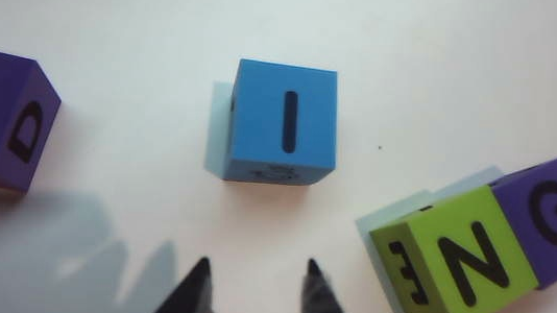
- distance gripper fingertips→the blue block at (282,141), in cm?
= 12.6
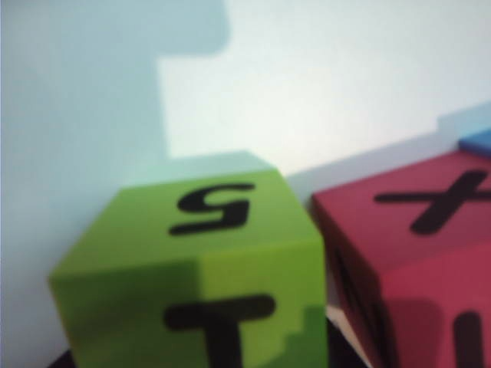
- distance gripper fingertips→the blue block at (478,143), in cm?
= 9.4
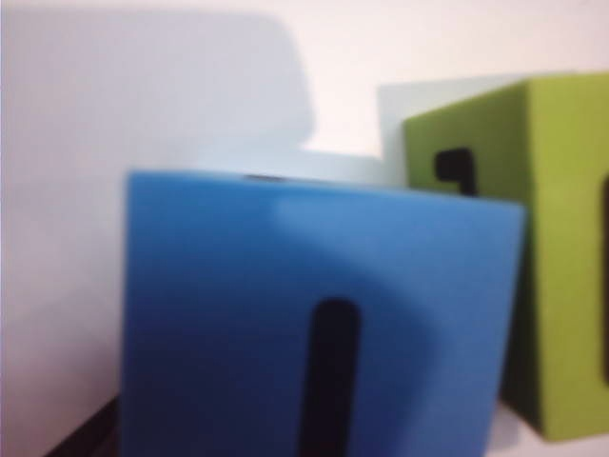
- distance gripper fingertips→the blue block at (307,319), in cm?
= 5.4
